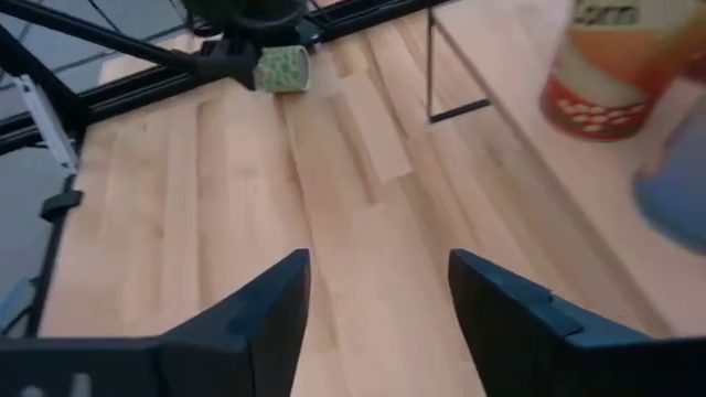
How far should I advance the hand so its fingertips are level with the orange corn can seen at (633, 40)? Roughly 9.6 cm.
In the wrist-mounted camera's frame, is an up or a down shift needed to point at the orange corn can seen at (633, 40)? Up.
